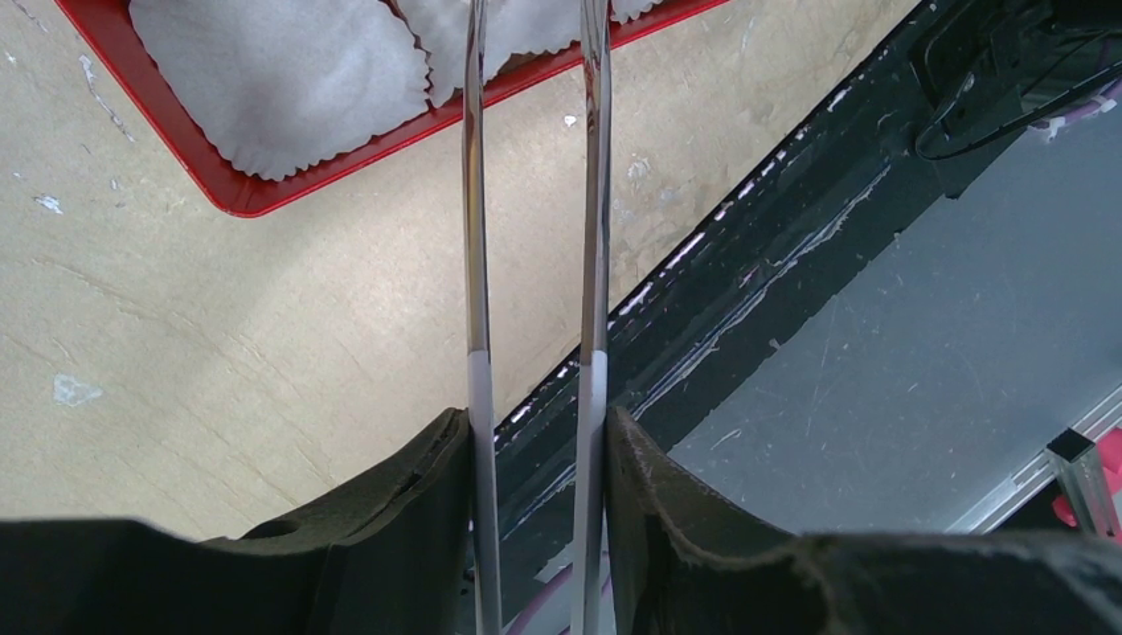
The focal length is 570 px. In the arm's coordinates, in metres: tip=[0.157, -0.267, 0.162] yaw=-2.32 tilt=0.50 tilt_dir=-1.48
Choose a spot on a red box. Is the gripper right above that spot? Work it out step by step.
Red box: at (244, 195)
Spot straight below the gripper: (446, 240)
Gap right in the picture ~ -0.075 m
Gap up in the picture ~ 0.038 m
Picture right, in the arm's axes = (cos(yaw), sin(yaw)) = (cos(-2.32), sin(-2.32)) = (-0.681, -0.732)
Picture up, in the arm's axes = (-sin(yaw), cos(yaw)) = (0.732, -0.681)
Move = gap right * picture right + gap up * picture up = -0.075 * (-0.681, -0.732) + 0.038 * (0.732, -0.681) = (0.079, 0.029) m
New position = tip + move = (0.157, -0.267) + (0.079, 0.029) = (0.236, -0.238) m
Length of the move = sqrt(0.079**2 + 0.029**2) = 0.084 m
Lined up (within 0.02 m)? 0.084 >= 0.02, so no
